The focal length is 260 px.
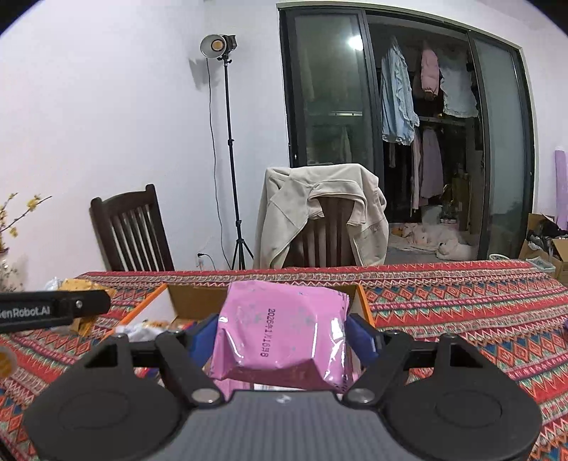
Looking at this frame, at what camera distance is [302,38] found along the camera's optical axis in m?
1.504

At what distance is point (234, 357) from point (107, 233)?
89.6 centimetres

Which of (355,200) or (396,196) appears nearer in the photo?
(355,200)

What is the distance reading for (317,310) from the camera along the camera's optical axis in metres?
0.133

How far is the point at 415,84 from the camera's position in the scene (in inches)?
78.22

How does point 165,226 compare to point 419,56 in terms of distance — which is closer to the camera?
point 165,226

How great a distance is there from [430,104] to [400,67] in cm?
62.0

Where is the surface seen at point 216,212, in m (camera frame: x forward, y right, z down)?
(1.779, -0.473, -0.296)

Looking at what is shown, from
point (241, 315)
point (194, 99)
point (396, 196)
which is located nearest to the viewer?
point (241, 315)

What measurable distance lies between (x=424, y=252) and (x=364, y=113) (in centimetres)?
168.4

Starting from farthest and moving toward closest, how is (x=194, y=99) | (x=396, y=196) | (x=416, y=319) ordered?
(x=396, y=196) > (x=194, y=99) > (x=416, y=319)

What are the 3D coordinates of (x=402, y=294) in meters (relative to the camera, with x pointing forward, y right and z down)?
(0.469, 0.225, 0.074)

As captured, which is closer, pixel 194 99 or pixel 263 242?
pixel 263 242

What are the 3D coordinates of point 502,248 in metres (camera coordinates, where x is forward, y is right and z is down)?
(1.977, 2.189, -0.076)

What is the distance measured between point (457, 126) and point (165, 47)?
3584mm

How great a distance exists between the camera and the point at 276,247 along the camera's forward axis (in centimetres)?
111.1

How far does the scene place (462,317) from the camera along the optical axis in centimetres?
36.8

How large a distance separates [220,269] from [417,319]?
155.8cm

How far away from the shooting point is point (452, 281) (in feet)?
1.622

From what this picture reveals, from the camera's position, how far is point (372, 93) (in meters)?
1.591

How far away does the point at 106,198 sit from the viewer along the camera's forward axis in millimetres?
804

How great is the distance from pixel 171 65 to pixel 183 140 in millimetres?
504

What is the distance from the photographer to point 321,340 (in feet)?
0.390
